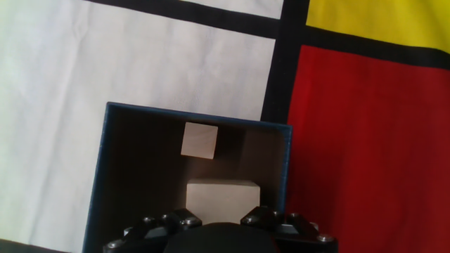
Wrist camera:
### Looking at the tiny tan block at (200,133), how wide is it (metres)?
approx. 0.029 m

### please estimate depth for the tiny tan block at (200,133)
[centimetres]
approx. 28.5 cm

